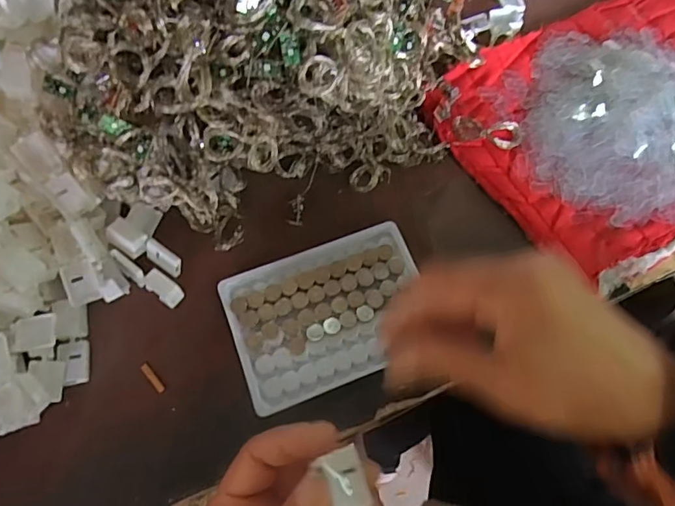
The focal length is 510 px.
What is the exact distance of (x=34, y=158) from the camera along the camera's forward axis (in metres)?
0.33

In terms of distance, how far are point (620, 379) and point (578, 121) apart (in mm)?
248

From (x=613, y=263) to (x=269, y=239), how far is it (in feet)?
0.82

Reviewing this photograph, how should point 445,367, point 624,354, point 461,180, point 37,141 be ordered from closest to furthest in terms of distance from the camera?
1. point 624,354
2. point 445,367
3. point 37,141
4. point 461,180

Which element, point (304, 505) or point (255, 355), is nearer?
point (304, 505)

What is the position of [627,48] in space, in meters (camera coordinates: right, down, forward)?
(0.240, -0.169, 0.416)

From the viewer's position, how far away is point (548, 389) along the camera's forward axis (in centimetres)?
21.3

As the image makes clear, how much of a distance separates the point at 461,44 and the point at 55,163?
1.022 ft

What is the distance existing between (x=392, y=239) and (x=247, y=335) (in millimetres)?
119

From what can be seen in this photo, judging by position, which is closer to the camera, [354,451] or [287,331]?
[354,451]

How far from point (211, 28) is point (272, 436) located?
0.23 metres

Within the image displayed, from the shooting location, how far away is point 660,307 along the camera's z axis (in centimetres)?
76.6

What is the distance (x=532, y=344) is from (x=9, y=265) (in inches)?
11.97

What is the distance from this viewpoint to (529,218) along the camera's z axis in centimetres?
36.7

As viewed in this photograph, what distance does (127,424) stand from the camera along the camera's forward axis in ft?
1.08

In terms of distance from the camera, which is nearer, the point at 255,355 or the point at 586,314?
the point at 586,314

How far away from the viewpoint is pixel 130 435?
328 millimetres

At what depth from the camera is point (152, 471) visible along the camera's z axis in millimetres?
320

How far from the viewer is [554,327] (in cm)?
20.8

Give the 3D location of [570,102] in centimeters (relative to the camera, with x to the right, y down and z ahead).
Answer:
(18.2, -11.7, 39.4)

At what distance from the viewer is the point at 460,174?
1.260ft

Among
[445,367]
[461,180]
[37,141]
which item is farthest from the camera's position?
[461,180]

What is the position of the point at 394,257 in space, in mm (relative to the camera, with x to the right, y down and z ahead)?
(40, 3, 356)
